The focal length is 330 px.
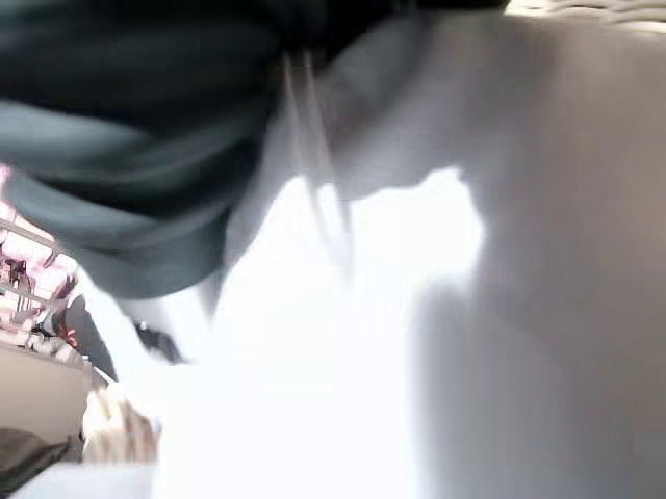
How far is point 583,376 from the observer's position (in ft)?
0.24

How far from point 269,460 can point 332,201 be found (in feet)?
0.21

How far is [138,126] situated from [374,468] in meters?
0.09

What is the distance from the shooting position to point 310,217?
0.08 metres

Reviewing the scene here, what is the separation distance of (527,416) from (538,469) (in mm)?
10

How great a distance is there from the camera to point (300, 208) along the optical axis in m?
0.08

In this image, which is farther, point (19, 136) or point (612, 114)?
point (612, 114)

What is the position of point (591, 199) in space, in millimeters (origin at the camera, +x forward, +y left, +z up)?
(83, -69, 17)

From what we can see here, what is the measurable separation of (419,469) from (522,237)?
0.06 metres

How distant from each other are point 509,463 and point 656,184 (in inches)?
3.03

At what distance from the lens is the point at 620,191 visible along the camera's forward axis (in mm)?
82

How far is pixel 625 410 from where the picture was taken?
0.224ft

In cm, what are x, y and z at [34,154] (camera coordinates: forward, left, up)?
(6.7, 5.8, 2.3)

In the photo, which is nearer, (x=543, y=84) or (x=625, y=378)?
(x=625, y=378)

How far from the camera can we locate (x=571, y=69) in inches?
3.59

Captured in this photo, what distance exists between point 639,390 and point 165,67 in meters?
0.12

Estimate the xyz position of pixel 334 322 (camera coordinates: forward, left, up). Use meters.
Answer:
(0.080, -0.004, -0.014)

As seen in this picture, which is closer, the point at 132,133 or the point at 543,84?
the point at 132,133

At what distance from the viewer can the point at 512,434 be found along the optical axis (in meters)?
0.07

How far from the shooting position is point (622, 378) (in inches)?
2.77

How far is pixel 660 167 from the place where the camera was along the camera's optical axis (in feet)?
0.27
